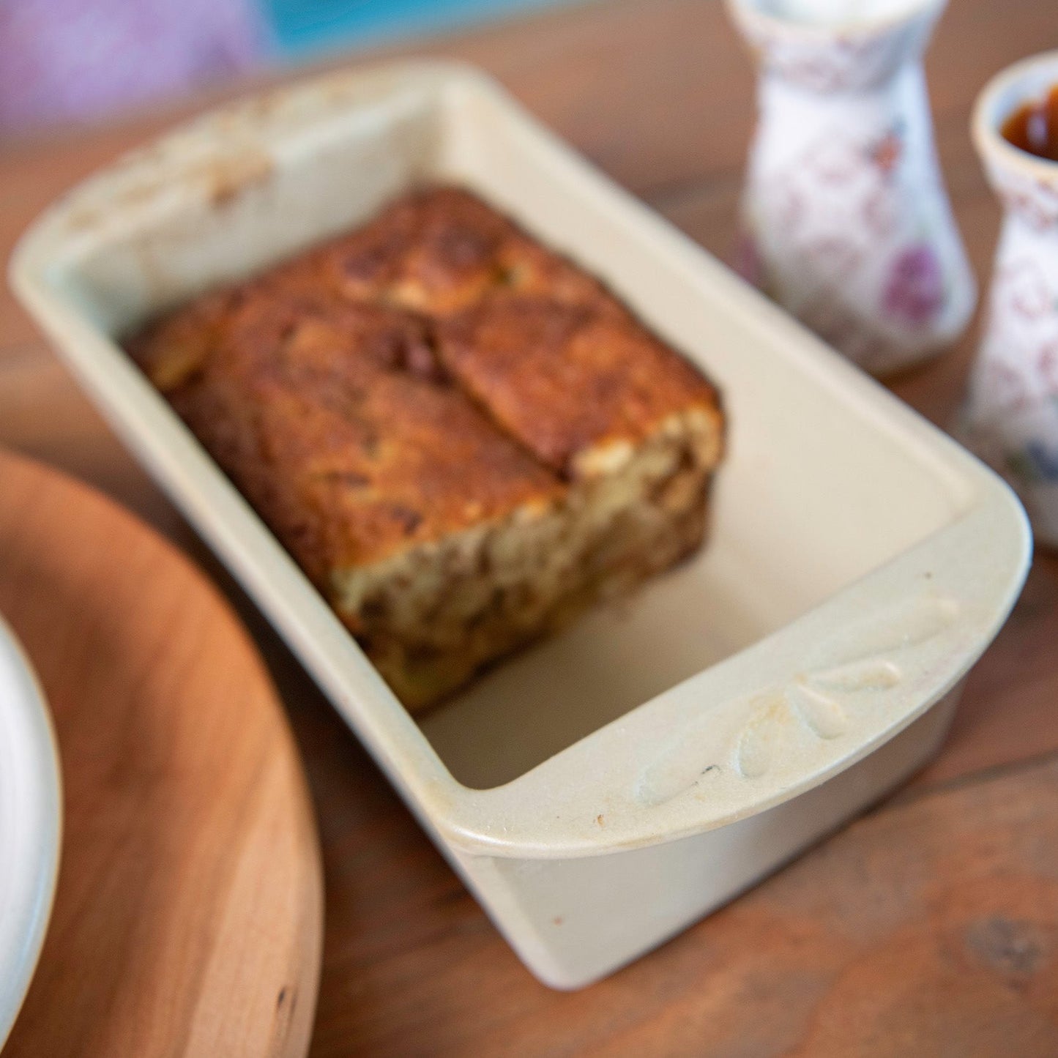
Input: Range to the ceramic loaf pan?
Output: ~16.6 in.
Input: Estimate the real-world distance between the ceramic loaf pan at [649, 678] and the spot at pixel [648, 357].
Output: ~3.1 in.
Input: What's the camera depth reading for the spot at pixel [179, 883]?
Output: ~13.6 in.
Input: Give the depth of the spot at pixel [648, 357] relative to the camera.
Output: ~16.9 in.
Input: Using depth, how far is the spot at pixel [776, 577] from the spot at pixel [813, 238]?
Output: ~3.5 in.
